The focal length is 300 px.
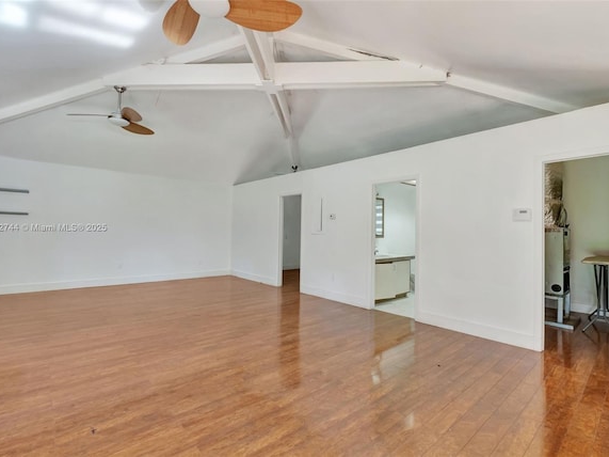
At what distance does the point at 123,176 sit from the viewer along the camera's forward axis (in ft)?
23.3

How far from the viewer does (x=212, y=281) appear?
758 centimetres

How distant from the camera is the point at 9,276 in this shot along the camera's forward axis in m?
5.93

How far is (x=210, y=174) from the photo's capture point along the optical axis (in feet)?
25.9

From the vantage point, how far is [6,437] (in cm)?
186

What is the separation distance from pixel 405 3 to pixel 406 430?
3142mm

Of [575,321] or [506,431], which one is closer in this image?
[506,431]

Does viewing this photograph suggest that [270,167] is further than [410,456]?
Yes

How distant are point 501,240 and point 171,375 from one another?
148 inches

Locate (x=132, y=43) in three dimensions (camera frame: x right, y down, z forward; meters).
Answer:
(-1.88, -2.03, 3.36)

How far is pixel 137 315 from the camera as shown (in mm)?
4564

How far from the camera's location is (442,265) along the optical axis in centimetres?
404

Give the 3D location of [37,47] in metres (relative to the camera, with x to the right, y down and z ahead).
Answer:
(-2.69, -1.83, 3.11)

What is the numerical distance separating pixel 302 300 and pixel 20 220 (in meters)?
5.72

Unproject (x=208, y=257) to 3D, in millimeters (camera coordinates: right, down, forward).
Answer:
(-2630, 803, 8346)

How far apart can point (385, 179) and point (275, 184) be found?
2997 mm

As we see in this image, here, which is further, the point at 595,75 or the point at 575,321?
the point at 575,321

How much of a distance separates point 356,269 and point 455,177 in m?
2.15

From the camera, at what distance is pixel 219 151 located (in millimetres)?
6867

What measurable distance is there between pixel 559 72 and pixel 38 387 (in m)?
5.40

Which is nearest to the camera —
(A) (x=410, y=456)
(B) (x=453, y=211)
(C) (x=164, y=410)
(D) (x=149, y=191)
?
(A) (x=410, y=456)

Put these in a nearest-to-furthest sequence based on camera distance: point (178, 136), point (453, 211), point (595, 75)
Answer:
point (595, 75)
point (453, 211)
point (178, 136)

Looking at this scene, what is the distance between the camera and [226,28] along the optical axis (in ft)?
11.4
